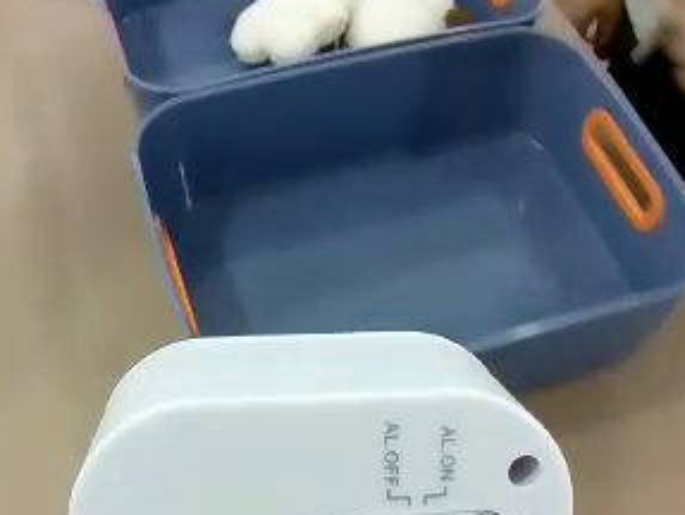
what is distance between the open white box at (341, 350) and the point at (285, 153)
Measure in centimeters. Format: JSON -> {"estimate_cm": null}
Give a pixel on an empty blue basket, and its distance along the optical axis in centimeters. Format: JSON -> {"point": [418, 242], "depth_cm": 53.5}
